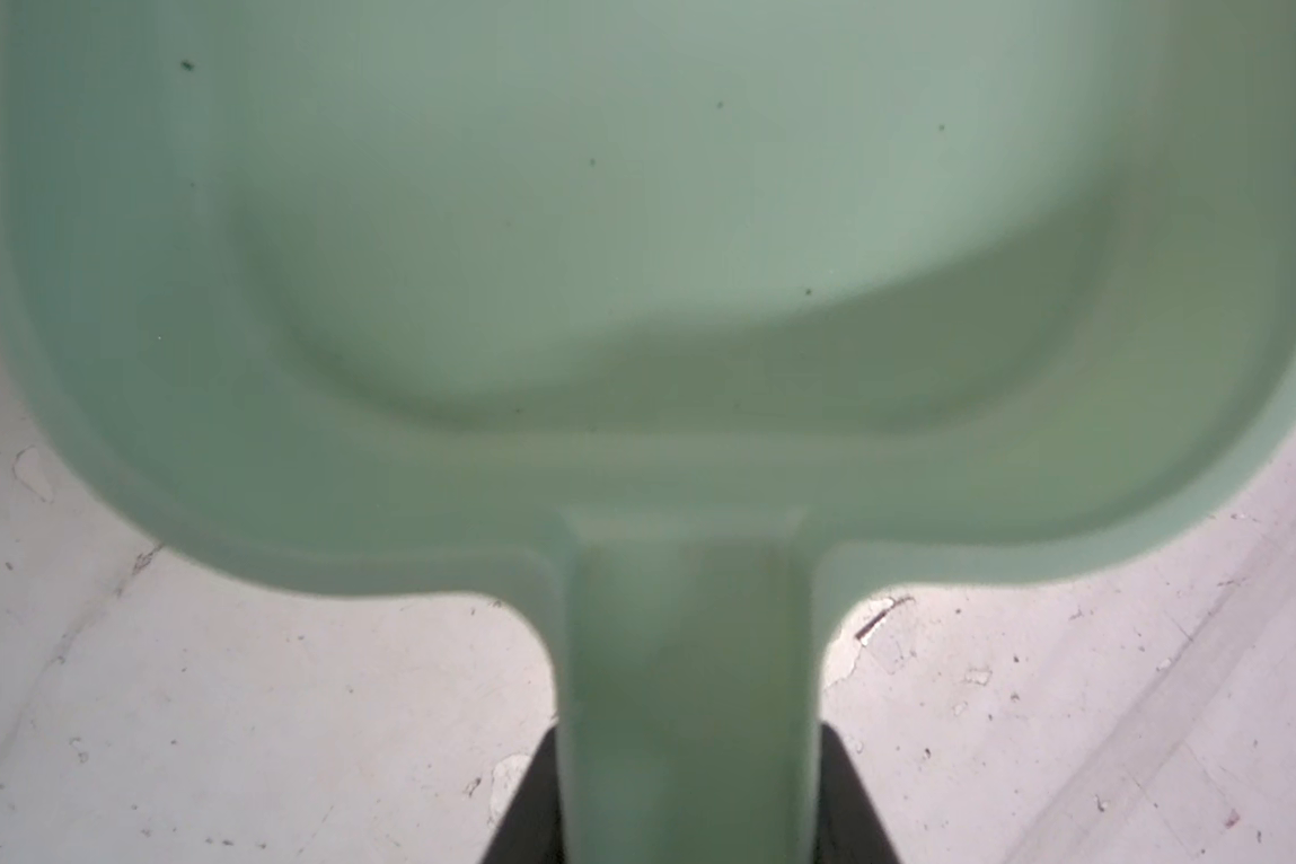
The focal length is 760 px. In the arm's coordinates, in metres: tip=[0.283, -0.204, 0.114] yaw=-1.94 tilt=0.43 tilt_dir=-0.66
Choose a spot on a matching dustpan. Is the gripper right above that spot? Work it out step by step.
Matching dustpan: at (661, 82)
Where the gripper would land: (688, 781)
Error right in the image ≈ -0.002 m
Error up in the image ≈ 0.081 m
Image right, in the arm's axes = (cos(yaw), sin(yaw)) = (cos(-1.94), sin(-1.94)) = (-0.361, -0.933)
Image up, in the arm's axes = (-sin(yaw), cos(yaw)) = (0.933, -0.361)
Move = error right * image right + error up * image up = -0.002 * (-0.361, -0.933) + 0.081 * (0.933, -0.361) = (0.076, -0.027) m
Goal = tip + move = (0.283, -0.204) + (0.076, -0.027) = (0.359, -0.231) m
Distance to move = sqrt(0.076^2 + (-0.027)^2) = 0.081 m
Lined up (within 0.02 m)? 0.081 >= 0.02, so no
